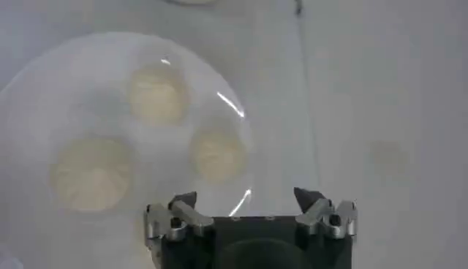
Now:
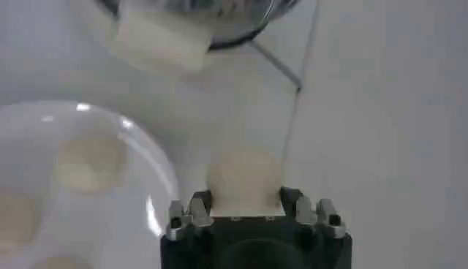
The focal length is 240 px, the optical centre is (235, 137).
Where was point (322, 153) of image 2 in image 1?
[315, 75]
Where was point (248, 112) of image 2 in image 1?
[249, 55]
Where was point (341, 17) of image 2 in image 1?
out of view
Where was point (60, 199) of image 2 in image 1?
[131, 159]
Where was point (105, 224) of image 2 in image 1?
[177, 173]
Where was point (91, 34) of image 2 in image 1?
out of view
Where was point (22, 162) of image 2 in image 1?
[83, 128]
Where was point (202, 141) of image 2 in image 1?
[225, 84]
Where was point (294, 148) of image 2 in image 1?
[293, 77]
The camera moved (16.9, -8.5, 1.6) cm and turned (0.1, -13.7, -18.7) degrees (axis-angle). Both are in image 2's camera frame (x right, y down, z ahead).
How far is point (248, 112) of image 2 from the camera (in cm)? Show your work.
Same point in image 1: (249, 55)
Lens distortion: small
With the camera's turn undone = (249, 55) rotated by (-0.1, 13.7, 18.7) degrees = (335, 70)
Disparity in x = 335 - 248 = 87 px
Pixels from centre = 335 - 235 = 100 px
Depth = (focal length * move right - pixels from centre * move ahead) / disparity = (240 * 16.9 - 100 * 1.6) / 87 = (4056 - 160) / 87 = 3896 / 87 = 44.8 cm
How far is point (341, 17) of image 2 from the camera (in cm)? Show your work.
Same point in image 1: out of view, so can't triangulate
Depth ~ 48.8 cm
